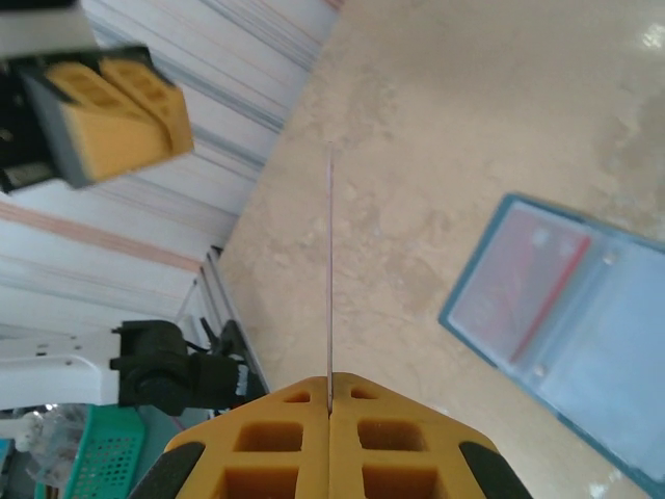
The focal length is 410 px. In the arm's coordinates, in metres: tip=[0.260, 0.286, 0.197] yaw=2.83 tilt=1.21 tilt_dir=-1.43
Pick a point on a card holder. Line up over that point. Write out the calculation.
Card holder: pixel (566, 322)
Where the gripper would land: (620, 444)
Offset right in the picture ≈ -0.007 m
Offset up in the picture ≈ 0.062 m
Picture right, in the arm's axes = (cos(yaw), sin(yaw)) = (cos(2.83), sin(2.83)) = (-0.952, 0.307)
Picture up, in the arm's axes = (-sin(yaw), cos(yaw)) = (-0.307, -0.952)
Move = offset right × picture right + offset up × picture up = -0.007 × (-0.952, 0.307) + 0.062 × (-0.307, -0.952) = (-0.012, -0.061) m
New position = tip + move = (0.260, 0.286) + (-0.012, -0.061) = (0.248, 0.225) m
Distance to move = √((-0.012)² + (-0.061)²) = 0.062 m
Lined up before the move (within 0.02 m)? 0.062 ≥ 0.02, so no
